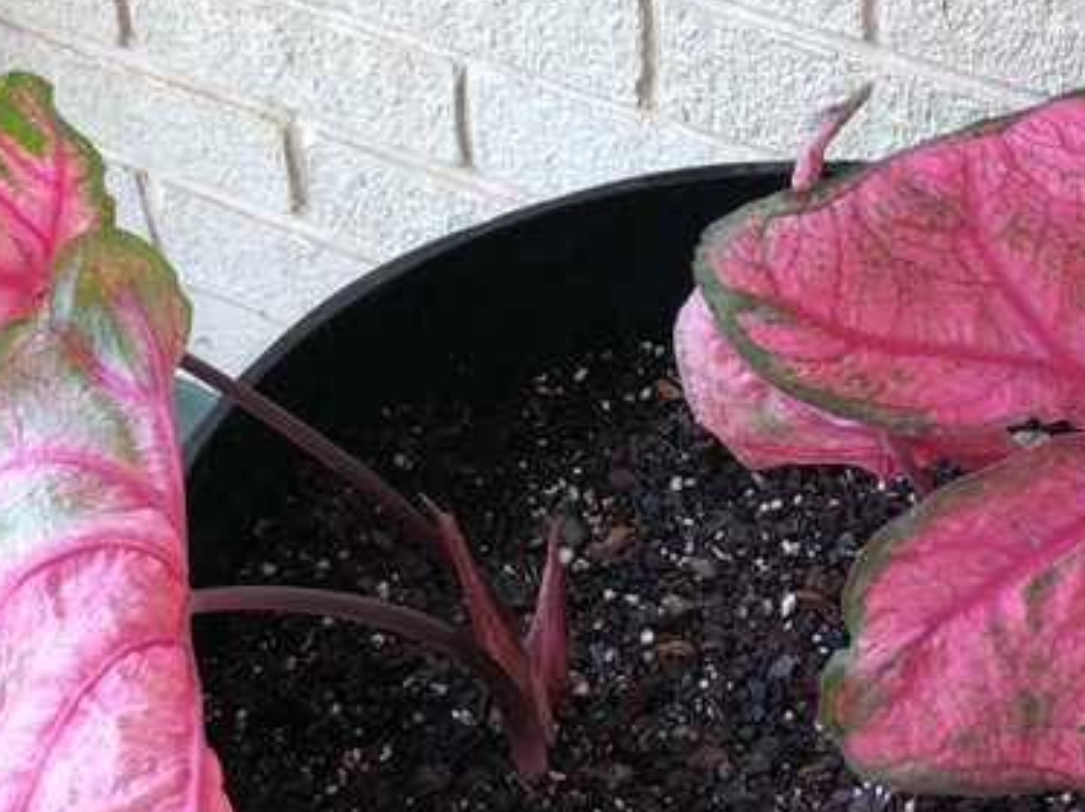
Operator: I'm about to grab the leaf stem at [364, 616]. How wide is it? Tell me briefly.
Robot: The leaf stem at [364, 616]: about 8 millimetres.
Operator: Would you say the leaf stem at [364, 616] or the pink caladium leaf at [62, 746] is farther from the camera? Answer in a sentence.
Robot: My answer is the leaf stem.
Operator: What's the depth of the caladium plant at [964, 308] in this frame? Tell me briefly.
Robot: Estimated at 805 millimetres.
